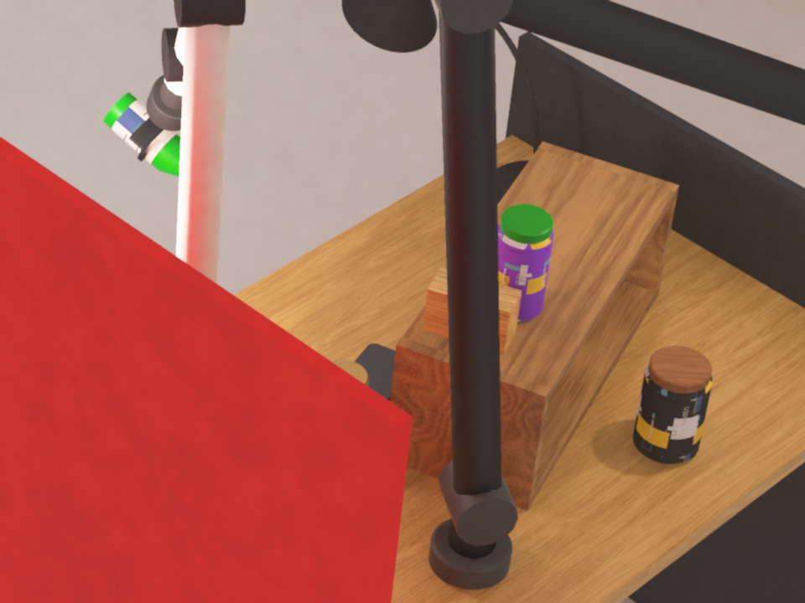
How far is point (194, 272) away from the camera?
268.9cm

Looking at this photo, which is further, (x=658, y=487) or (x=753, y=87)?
(x=658, y=487)

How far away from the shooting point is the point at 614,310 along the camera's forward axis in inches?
138.94

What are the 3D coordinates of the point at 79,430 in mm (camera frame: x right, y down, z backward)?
(-354, 142, -2944)

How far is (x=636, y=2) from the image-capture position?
544.5 cm

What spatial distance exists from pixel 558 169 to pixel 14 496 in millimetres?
847

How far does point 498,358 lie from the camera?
9.652ft

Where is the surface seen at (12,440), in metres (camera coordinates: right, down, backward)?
(-0.443, 0.159, -3.055)

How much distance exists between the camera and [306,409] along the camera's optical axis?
2.627m

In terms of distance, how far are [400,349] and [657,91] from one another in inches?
84.01

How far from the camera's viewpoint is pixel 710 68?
8.957 ft

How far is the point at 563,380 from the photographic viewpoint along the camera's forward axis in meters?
3.409

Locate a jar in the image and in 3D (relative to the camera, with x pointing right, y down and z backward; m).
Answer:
(526, 255), at (0.145, -0.055, -3.158)

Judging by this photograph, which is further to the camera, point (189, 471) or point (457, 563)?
point (457, 563)

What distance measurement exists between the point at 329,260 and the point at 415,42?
0.375 m

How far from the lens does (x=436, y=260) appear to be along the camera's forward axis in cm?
360.7

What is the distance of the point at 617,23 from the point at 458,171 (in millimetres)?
226
